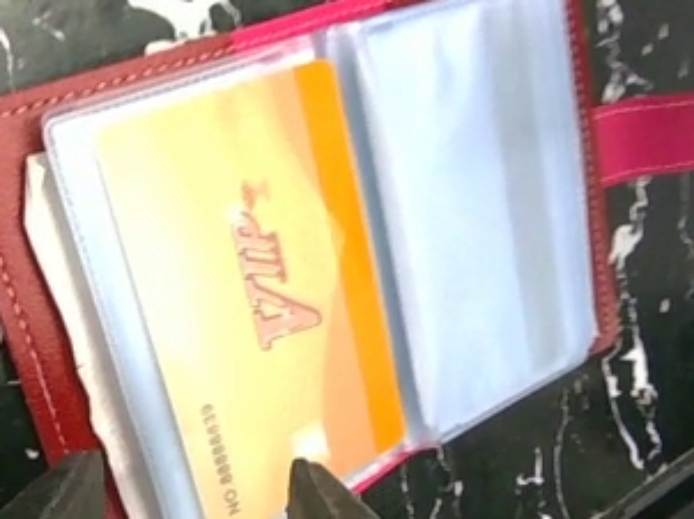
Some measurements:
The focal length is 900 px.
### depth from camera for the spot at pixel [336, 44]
Roughly 18.4 centimetres from the viewpoint.

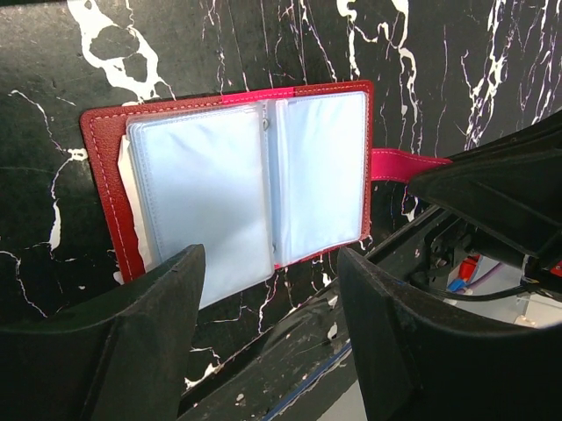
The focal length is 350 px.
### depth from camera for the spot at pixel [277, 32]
Roughly 16.6 centimetres from the viewpoint.

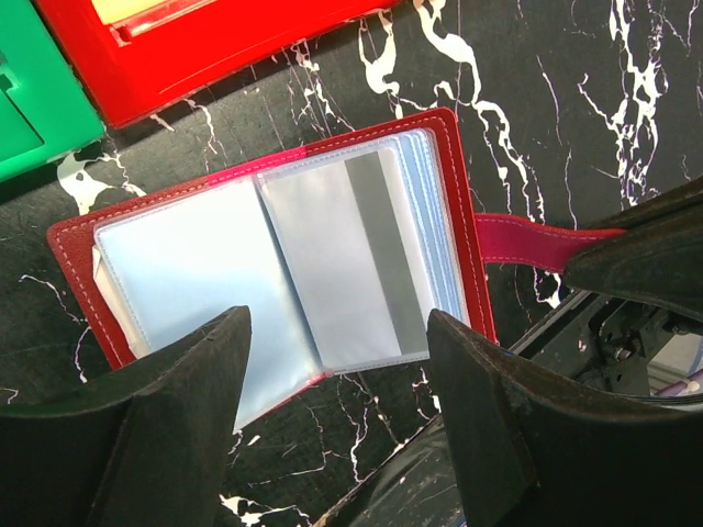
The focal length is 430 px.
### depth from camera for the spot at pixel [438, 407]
Roughly 24.6 centimetres from the viewpoint.

